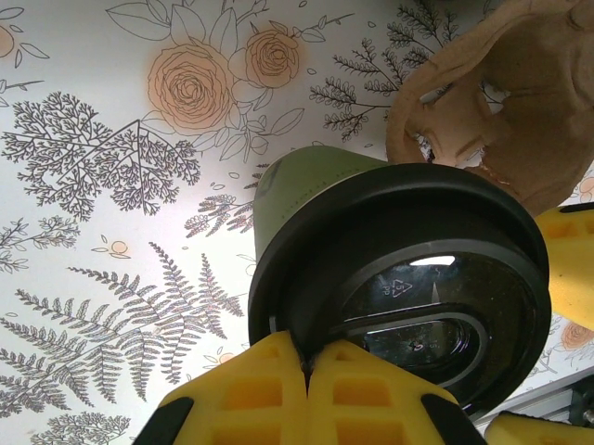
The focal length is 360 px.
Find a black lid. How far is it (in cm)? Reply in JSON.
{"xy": [354, 271], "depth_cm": 7.7}
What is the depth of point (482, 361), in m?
0.106
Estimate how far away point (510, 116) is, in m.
0.202
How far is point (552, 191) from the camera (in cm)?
18.0
